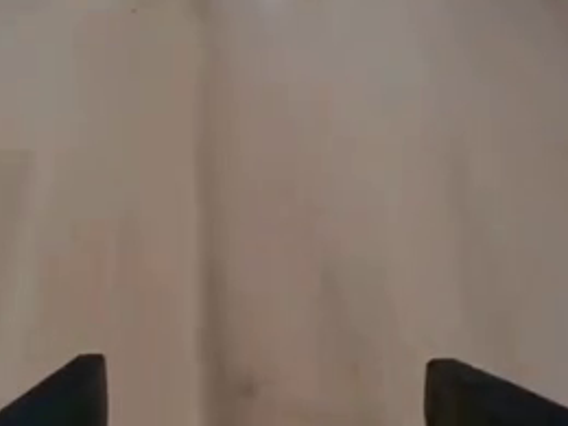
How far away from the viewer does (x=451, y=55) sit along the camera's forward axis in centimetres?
24.4

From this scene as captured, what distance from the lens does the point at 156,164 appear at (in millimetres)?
197

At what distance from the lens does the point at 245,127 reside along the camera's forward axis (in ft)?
0.69

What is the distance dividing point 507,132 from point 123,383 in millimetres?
137

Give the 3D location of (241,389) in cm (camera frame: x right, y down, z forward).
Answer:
(-0.9, 3.9, 15.3)

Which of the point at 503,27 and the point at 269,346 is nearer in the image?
the point at 269,346

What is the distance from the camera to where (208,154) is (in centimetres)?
20.2

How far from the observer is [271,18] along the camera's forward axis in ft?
0.82

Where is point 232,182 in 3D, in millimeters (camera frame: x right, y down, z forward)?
(-14, -8, 195)

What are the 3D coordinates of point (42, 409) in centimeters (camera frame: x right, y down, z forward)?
(-2.8, 2.3, 7.9)

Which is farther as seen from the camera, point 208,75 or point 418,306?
point 208,75

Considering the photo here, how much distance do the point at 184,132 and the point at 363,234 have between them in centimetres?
6.1

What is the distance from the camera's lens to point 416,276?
179 mm

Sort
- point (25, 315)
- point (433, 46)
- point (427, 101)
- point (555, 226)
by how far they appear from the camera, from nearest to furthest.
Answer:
1. point (25, 315)
2. point (555, 226)
3. point (427, 101)
4. point (433, 46)

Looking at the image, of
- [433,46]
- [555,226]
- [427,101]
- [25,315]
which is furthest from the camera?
[433,46]

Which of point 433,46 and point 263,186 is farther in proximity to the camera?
point 433,46

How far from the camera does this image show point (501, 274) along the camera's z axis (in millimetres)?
182

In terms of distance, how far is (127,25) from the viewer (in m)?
0.24

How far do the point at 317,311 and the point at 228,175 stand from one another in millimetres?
50

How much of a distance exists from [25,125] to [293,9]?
0.341 feet

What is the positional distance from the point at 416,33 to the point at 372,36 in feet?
0.05

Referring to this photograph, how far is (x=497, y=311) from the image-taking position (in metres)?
0.17
